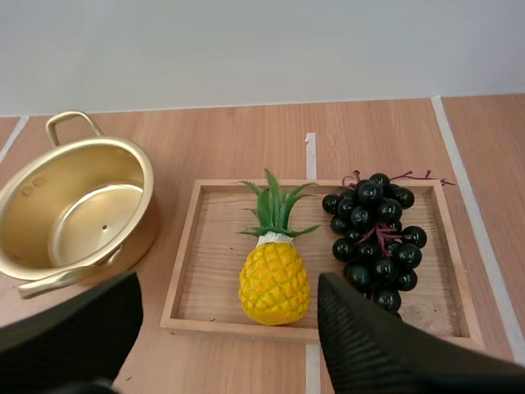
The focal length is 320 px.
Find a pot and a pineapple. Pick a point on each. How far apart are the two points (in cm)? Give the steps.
Pot: at (79, 213), depth ≈ 37.2 cm
Pineapple: at (274, 290), depth ≈ 23.9 cm
Gap in the image plane ≈ 23.2 cm
Depth gap = 37.2 - 23.9 = 13.3 cm
Straight-line distance = √(gap in the image plane² + depth gap²) = √(23.2² + 13.3²) = 26.7 cm
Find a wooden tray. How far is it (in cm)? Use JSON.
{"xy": [203, 304], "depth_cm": 29.7}
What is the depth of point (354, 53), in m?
0.37
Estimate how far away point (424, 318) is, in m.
0.27
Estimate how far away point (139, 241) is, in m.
0.31
